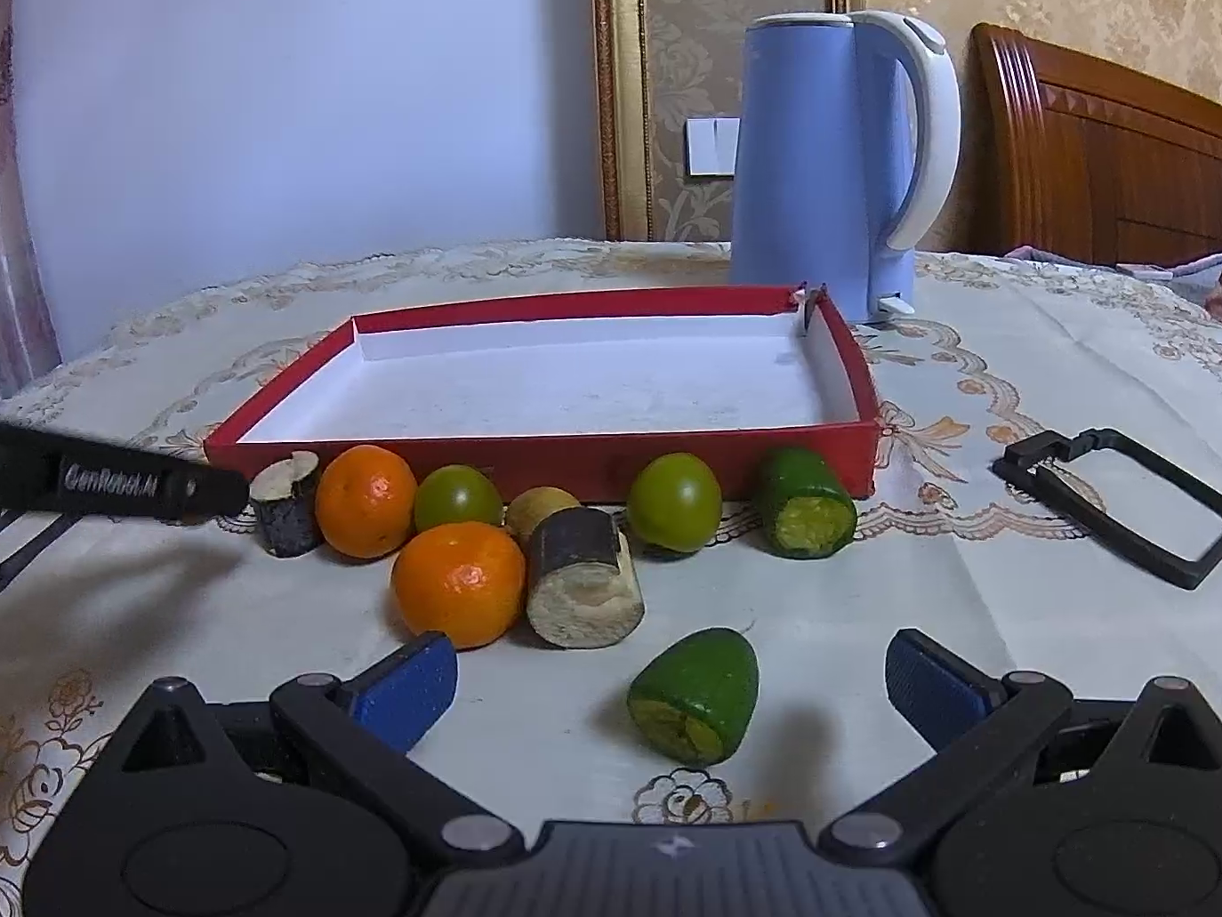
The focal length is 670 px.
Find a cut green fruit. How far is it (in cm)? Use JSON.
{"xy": [699, 693], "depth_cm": 15.6}
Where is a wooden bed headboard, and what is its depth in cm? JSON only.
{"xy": [1169, 170], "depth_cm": 92.0}
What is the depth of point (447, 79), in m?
0.888
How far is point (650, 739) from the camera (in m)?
0.168
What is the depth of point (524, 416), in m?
0.343
